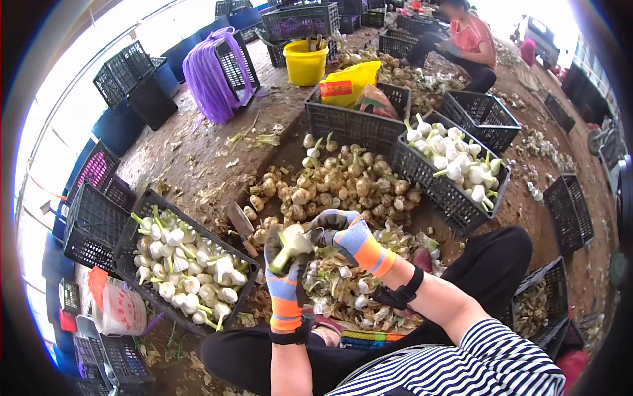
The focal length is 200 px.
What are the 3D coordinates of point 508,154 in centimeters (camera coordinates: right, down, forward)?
(118.4, -34.0, 87.3)

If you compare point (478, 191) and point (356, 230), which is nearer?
point (356, 230)

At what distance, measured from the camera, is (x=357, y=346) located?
1.516 feet

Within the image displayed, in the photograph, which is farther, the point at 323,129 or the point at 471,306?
the point at 323,129

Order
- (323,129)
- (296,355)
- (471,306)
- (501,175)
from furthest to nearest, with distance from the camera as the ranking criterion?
(323,129), (501,175), (296,355), (471,306)

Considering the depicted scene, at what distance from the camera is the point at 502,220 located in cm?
67.8

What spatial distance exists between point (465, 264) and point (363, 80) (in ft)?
2.589

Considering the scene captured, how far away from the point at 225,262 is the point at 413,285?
466mm

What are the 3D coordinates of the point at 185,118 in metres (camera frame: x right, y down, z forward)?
(-1.003, -0.636, 1.108)

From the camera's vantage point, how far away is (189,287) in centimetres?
46.2

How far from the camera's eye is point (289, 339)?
0.296 metres

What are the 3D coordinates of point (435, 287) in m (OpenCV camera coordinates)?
(0.182, 0.132, 0.280)

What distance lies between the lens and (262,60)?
1346 millimetres

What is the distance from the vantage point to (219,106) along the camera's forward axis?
881 millimetres

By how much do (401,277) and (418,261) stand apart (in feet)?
1.315

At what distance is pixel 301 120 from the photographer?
3.336 ft

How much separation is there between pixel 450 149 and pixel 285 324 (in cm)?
71.1

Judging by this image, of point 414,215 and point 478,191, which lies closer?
point 478,191

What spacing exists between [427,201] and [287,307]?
0.680 m

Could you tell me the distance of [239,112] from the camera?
101.5 cm

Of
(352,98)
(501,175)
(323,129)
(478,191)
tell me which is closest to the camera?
(478,191)

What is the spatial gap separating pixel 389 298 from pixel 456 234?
55.3 centimetres

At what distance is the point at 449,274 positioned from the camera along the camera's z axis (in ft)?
1.410
